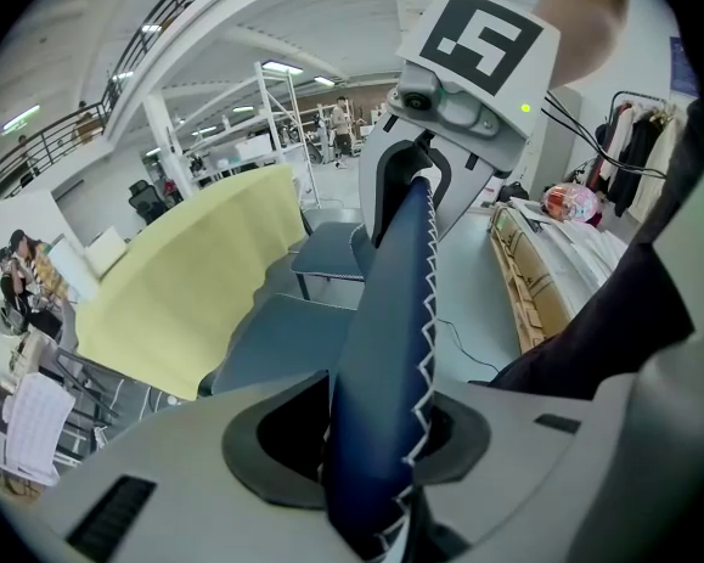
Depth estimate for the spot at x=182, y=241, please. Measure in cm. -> 44.4
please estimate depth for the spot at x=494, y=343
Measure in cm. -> 83.9
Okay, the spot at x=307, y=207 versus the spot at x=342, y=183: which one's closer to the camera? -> spot at x=307, y=207
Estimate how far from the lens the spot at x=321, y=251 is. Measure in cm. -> 78.3
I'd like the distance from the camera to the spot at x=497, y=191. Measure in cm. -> 227.2
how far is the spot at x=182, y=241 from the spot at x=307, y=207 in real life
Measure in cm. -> 204.6
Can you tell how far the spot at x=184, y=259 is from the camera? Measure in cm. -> 45.7
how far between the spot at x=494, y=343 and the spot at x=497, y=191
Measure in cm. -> 273.1
